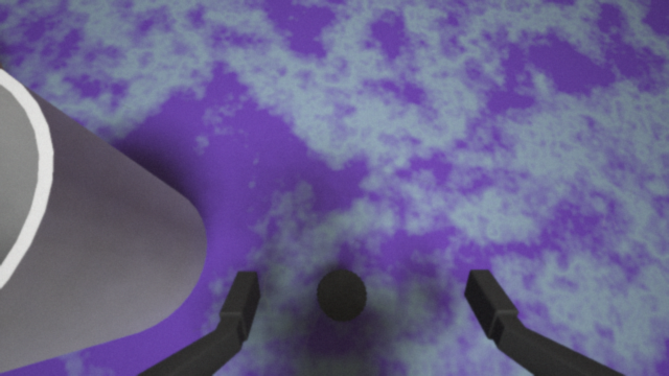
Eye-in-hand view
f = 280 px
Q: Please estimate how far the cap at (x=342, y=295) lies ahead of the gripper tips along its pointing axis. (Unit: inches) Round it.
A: approx. 1 inch
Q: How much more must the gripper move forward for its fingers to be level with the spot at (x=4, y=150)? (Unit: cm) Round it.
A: approx. 3 centimetres
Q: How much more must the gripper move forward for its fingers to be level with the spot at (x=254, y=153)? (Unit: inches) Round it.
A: approx. 4 inches
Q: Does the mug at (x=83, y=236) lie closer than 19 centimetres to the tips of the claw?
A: yes
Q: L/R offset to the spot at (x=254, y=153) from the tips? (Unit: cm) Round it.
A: left 6 centimetres
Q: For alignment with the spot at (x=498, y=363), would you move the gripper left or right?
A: right
